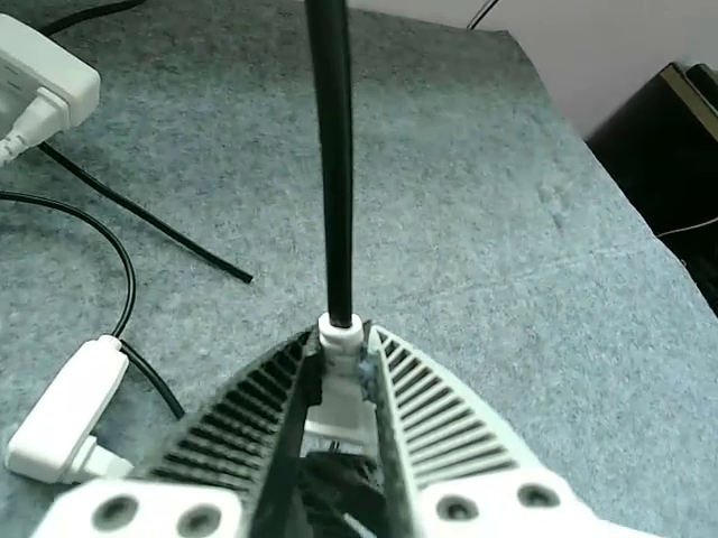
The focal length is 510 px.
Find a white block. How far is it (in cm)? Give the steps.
Position in the image: (66, 414)
Endpoints: (44, 391), (93, 425)
Size in the image = sqrt((93 - 44)^2 + (425 - 391)^2) = 60 px
True size: about 2.1 cm
Depth = focal length * true size / size in the image = 510 * 2.1 / 60 = 17.9 cm
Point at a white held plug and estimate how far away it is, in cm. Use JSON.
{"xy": [338, 407], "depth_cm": 13.3}
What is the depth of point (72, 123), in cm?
24.2
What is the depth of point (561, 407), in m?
0.341
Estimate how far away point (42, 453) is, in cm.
17.4
